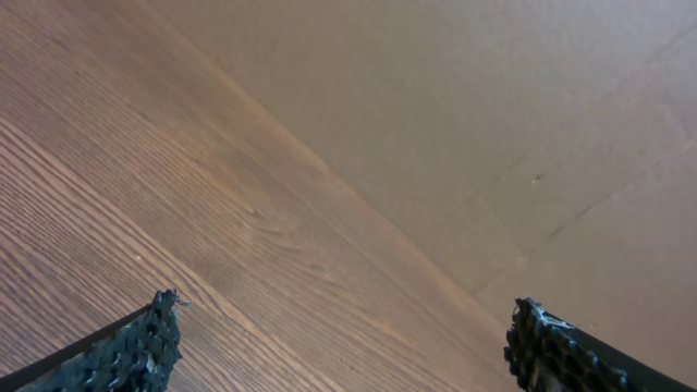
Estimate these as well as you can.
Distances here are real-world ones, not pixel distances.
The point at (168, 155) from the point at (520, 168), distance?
Approx. 518 mm

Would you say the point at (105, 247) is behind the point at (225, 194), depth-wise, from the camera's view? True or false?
False

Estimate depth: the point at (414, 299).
Approx. 507 mm

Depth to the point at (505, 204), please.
Approx. 607 mm

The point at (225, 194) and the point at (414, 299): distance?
Approx. 299 mm

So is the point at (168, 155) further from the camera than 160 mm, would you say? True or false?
True

